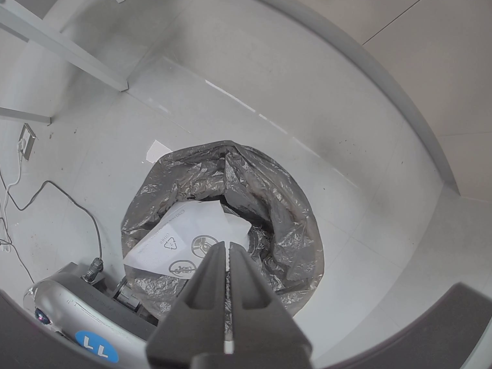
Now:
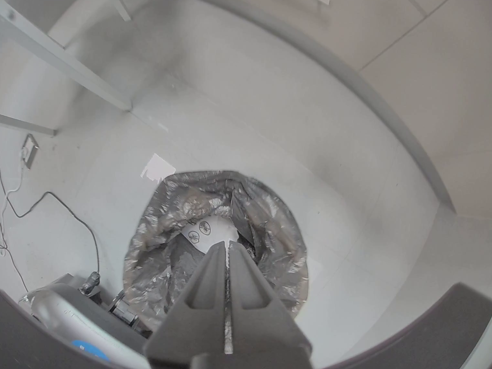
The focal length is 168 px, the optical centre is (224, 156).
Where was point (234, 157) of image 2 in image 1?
[235, 134]
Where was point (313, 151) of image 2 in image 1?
[316, 128]
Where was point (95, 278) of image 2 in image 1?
[98, 264]
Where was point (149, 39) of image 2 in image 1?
[144, 18]
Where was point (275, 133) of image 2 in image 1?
[277, 109]
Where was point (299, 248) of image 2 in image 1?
[309, 218]
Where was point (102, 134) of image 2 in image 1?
[99, 117]
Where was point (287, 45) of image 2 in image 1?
[287, 20]
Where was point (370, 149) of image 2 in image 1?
[374, 127]
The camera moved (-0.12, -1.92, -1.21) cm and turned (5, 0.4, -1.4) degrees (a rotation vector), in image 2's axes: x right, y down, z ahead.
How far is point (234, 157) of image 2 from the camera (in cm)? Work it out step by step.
Match in image 1: (235, 134)
Lens distortion: small
Without the rotation = (235, 134) rotated by (-5, -0.4, 1.4) degrees = (234, 149)
Shift in y = 149 - 157 = -8 px, too small to triangulate
Depth ≈ 42.2 cm
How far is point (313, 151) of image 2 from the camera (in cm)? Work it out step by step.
Match in image 1: (316, 128)
Lens distortion: too large to triangulate
Depth ≈ 42.5 cm
